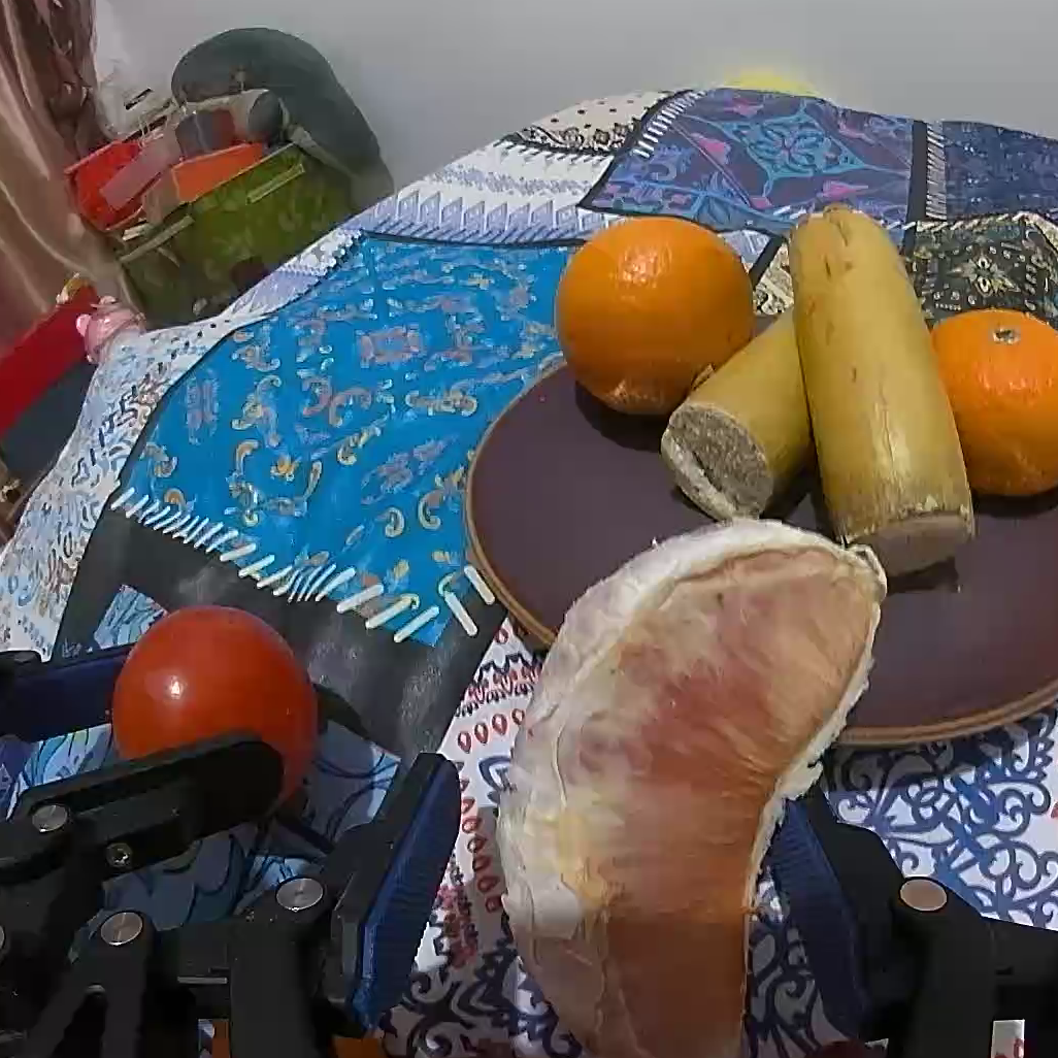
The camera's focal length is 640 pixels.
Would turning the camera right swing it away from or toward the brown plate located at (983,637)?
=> toward
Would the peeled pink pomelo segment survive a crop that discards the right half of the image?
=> no
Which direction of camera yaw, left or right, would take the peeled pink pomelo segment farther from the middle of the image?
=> left
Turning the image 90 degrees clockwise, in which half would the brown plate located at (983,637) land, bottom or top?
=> bottom
